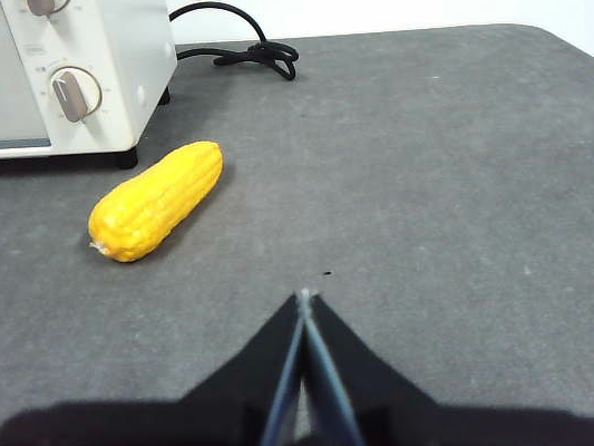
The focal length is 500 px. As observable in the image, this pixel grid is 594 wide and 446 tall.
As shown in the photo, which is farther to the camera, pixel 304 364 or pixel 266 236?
pixel 266 236

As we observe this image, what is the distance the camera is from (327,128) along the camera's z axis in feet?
1.596

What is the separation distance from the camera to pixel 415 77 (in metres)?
0.587

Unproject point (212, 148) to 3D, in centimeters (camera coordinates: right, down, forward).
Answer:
(-6.6, -5.8, 39.1)

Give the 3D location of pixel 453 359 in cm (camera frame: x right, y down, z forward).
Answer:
(8.0, 7.0, 25.8)

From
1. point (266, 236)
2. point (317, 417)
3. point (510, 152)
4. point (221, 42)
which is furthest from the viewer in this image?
point (221, 42)

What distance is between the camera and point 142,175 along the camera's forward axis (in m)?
0.348

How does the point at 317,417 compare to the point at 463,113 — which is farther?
the point at 463,113

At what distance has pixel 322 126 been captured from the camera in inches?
19.26

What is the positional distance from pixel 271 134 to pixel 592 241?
0.930 ft

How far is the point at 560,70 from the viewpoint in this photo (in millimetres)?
579

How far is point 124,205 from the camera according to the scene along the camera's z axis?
1.037 feet

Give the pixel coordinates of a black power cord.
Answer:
(256, 54)

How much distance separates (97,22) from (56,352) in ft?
0.724

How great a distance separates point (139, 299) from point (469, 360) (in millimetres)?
189

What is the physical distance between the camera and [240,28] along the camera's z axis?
73.8cm

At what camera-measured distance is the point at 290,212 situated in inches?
14.63

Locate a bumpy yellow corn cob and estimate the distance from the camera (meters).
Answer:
[156,199], 0.329 meters

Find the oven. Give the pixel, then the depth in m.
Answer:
(56, 42), 0.350 m

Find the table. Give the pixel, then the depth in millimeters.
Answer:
(478,165), 413 millimeters

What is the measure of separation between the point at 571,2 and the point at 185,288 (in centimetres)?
72.9
